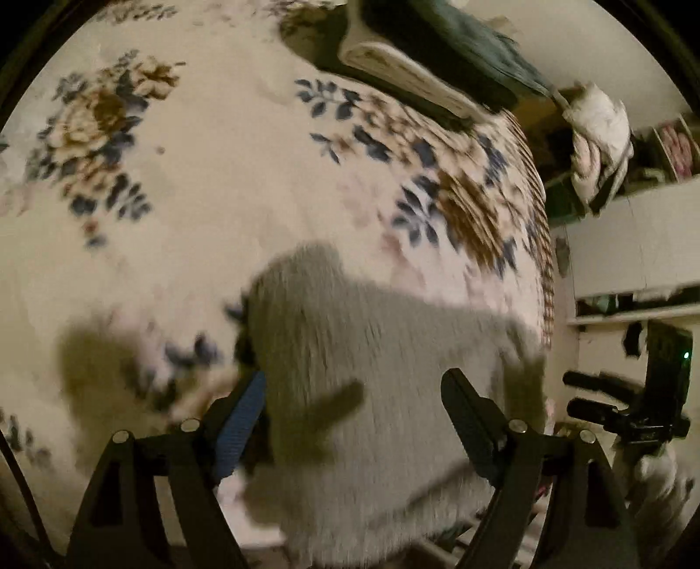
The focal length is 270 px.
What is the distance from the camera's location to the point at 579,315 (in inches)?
70.47

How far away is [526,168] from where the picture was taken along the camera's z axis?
1.614 ft

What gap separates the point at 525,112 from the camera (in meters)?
1.277

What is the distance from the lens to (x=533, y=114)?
126.2cm

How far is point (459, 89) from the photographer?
0.275 m
